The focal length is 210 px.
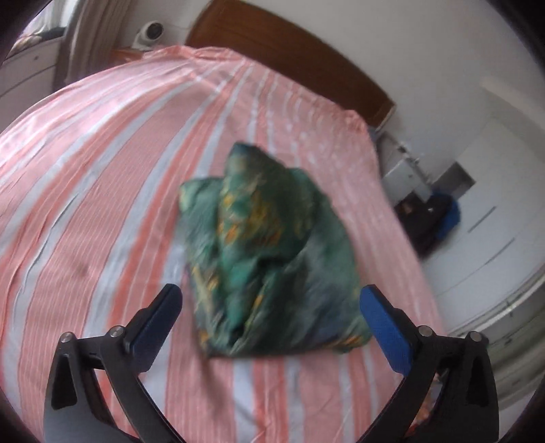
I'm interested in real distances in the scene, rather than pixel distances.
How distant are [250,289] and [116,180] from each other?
0.267 metres

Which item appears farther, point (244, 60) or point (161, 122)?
point (244, 60)

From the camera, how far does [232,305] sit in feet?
0.625

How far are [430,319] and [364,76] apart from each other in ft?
6.611

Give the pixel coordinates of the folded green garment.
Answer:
[269,252]

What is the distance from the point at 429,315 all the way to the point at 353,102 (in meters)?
1.881

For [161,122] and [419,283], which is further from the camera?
[419,283]

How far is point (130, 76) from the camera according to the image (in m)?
0.491

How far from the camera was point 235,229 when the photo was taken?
8.19 inches

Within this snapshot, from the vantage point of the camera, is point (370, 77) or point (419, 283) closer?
point (419, 283)

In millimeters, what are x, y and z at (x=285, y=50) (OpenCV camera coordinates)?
(120, -1442, 1247)

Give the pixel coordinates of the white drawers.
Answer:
(491, 218)

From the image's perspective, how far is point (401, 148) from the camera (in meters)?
2.022

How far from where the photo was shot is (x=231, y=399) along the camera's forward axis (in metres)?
0.181

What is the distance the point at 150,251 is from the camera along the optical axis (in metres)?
0.240

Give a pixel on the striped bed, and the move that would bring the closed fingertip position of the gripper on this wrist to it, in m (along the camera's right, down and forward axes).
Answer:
[102,191], offset (-0.250, -0.088, 0.101)

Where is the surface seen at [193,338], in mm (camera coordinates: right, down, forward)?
(-90, 130, 208)

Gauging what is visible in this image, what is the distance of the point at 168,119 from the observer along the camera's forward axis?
41.7cm

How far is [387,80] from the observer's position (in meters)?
1.551

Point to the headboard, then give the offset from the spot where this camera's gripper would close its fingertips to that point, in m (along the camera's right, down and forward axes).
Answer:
[293, 56], offset (0.186, -1.443, 1.157)

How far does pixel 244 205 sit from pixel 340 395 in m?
0.342
